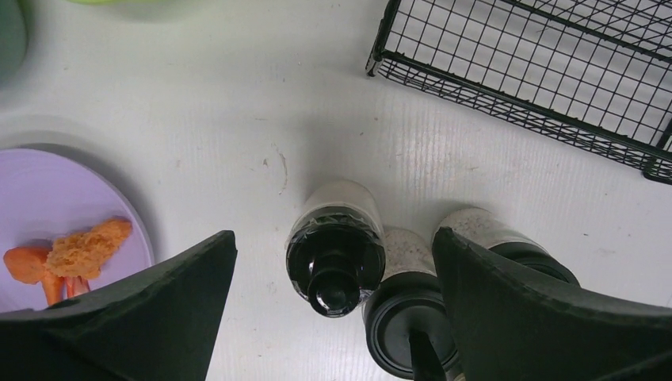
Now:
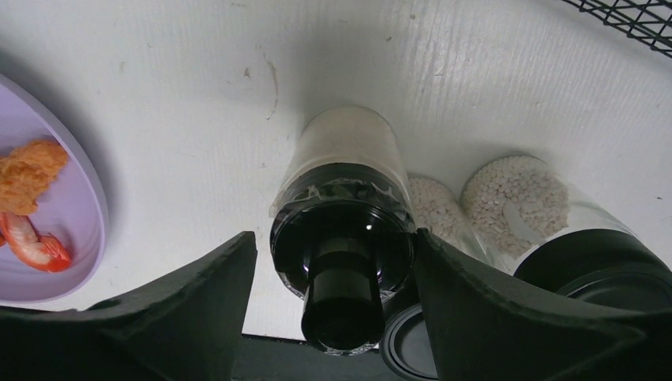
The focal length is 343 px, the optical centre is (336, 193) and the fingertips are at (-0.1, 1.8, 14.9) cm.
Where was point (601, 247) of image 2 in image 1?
[512, 249]
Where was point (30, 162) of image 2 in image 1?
[105, 234]
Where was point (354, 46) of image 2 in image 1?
[339, 139]
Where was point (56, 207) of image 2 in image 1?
[111, 274]
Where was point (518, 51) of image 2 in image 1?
[451, 136]
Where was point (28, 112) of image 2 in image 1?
[107, 199]
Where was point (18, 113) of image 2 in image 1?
[100, 200]
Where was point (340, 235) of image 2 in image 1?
[330, 245]
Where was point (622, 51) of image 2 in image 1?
[521, 132]
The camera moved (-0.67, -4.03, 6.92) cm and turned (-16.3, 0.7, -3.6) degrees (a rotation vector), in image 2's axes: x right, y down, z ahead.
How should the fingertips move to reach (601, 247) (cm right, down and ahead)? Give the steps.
Same point in image 1: (512, 249)
Lens distortion: small
With the camera's turn undone = (512, 249) rotated by (16.3, -0.7, 3.6) degrees = (504, 161)
Disparity in x = 504 − 601 = -97 px
Pixels from centre = 504 − 336 = 168 px
Depth = (focal length × move right − pixels from centre × move ahead) / disparity = (343 × (-0.67) − 168 × 6.92) / (-97) = (-229.81 − 1162.56) / (-97) = -1392.37 / (-97) = 14.4 cm
Right of the camera ≈ 11.3 cm
Down from the camera ≈ 2.3 cm
Offset = (right, down, depth) − fingertips = (11.3, 2.3, 14.4) − (-0.1, 1.8, 14.9) = (11.4, 0.5, -0.5) cm
Would the fingertips close on that exact spot? no
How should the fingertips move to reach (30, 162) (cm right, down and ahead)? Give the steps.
Same point in image 1: (105, 234)
Lens distortion: small
With the camera's turn undone = (105, 234) rotated by (16.3, -0.7, 3.6) degrees = (97, 121)
Disparity in x = 97 − 30 = 67 px
Pixels from centre = 97 − 336 = -239 px
Depth = (focal length × move right − pixels from centre × move ahead) / disparity = (343 × (-0.67) − (-239) × 6.92) / 67 = (-229.81 − (-1653.88)) / 67 = 1424.07 / 67 = 21.3 cm
Right of the camera ≈ -19.3 cm
Down from the camera ≈ -2.0 cm
Offset = (right, down, depth) − fingertips = (-19.3, -2.0, 21.3) − (-0.1, 1.8, 14.9) = (-19.2, -3.8, 6.4) cm
Would the fingertips close on that exact spot? no
